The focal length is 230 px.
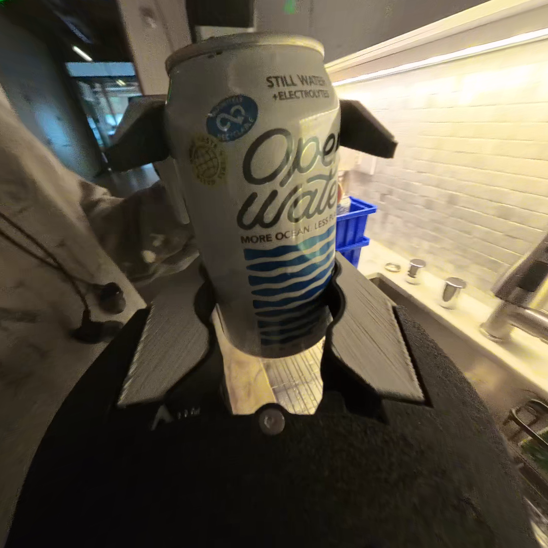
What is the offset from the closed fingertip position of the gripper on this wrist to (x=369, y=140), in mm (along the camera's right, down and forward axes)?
(34, -33, -71)

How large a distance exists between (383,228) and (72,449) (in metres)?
0.88

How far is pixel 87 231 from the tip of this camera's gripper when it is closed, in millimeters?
154

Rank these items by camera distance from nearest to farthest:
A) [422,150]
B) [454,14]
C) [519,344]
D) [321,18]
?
[454,14], [321,18], [519,344], [422,150]

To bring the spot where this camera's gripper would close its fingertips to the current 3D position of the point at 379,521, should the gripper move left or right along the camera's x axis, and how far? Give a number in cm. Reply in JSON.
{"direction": "right", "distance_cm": 1.8}

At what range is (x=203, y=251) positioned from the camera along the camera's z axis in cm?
9.4

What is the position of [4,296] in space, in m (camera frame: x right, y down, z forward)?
(-0.153, 0.013, 0.131)

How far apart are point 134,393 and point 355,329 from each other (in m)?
0.07

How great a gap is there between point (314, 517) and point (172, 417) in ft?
0.14

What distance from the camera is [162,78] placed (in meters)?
2.44

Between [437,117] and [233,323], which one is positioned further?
[437,117]

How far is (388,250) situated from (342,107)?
785mm

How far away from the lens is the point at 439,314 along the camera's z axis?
0.53 m

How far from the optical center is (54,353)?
0.15m

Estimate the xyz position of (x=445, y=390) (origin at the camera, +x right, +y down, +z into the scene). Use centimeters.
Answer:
(4.6, 3.1, 6.2)

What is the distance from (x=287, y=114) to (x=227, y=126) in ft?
0.06

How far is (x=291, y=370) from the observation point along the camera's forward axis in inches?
24.18

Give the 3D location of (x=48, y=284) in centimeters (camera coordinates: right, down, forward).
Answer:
(-14.9, 0.7, 15.2)

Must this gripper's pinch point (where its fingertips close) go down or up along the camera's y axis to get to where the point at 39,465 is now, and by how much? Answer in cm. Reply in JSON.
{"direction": "down", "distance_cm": 5.4}

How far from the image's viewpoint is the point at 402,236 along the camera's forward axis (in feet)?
2.39

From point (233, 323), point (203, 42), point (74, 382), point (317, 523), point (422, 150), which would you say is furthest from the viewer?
point (422, 150)

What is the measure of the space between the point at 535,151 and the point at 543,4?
0.20 m

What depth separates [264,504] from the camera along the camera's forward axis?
41 millimetres

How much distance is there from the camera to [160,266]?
28.8cm

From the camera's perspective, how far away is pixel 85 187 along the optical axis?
0.24 metres

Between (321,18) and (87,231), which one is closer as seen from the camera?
(87,231)

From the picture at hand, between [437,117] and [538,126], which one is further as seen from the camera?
[437,117]
